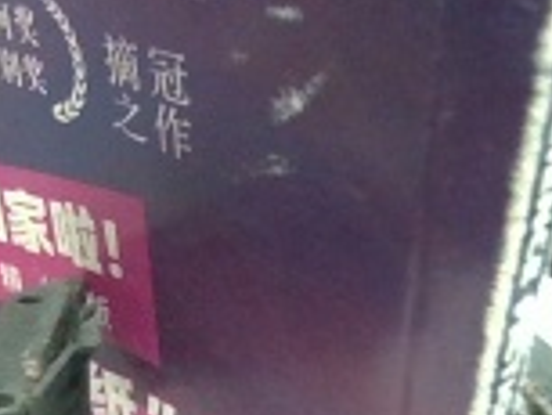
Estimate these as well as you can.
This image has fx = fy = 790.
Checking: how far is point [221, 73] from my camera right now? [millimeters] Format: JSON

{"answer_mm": 99}

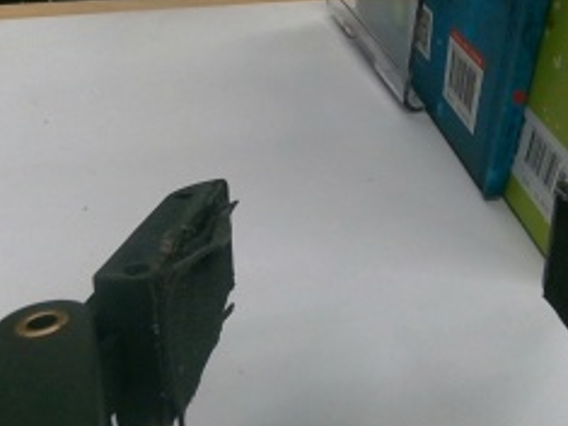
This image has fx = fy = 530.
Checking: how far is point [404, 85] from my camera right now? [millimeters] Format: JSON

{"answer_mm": 261}

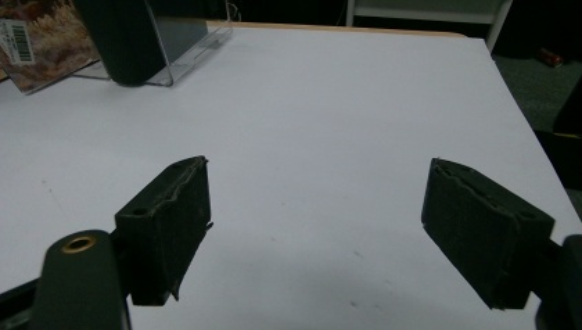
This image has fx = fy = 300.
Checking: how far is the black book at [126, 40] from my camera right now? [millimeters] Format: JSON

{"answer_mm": 280}

